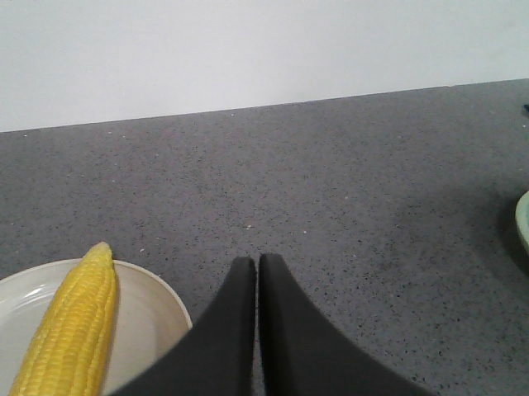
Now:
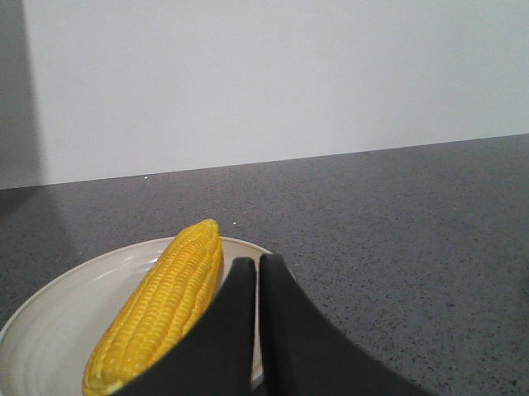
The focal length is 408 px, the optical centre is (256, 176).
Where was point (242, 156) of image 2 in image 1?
[140, 101]
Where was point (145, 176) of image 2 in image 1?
[25, 134]
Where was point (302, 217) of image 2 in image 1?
[204, 208]
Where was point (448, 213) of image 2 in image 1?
[339, 203]
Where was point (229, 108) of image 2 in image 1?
[122, 47]
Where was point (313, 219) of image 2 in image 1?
[215, 210]
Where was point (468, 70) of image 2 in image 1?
[378, 19]
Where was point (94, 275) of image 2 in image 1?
out of view
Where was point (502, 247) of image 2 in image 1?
[380, 251]
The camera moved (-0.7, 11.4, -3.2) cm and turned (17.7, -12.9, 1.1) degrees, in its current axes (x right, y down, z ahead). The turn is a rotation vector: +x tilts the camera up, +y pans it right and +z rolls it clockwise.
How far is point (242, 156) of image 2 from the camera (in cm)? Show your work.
Match in image 1: (140, 101)
Lens distortion: small
Corrected for the turn = (140, 101) rotated by (-17.7, 12.9, -1.1) degrees = (236, 230)
Parallax in y = 230 - 156 = 74 px
Pixels from centre = 230 - 176 = 54 px
Depth = (focal length * move down - pixels from centre * move ahead) / parallax = (408 * 11.4 - 54 * (-3.2)) / 74 = (4651.2 - (-172.8)) / 74 = 4824 / 74 = 65.2 cm
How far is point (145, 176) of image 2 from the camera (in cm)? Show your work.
Match in image 1: (25, 134)
Lens distortion: small
Corrected for the turn = (25, 134) rotated by (-17.7, 12.9, -1.1) degrees = (132, 263)
Parallax in y = 263 - 176 = 87 px
Pixels from centre = 263 - 176 = 87 px
Depth = (focal length * move down - pixels from centre * move ahead) / parallax = (408 * 11.4 - 87 * (-3.2)) / 87 = (4651.2 - (-278.4)) / 87 = 4929.6 / 87 = 56.7 cm
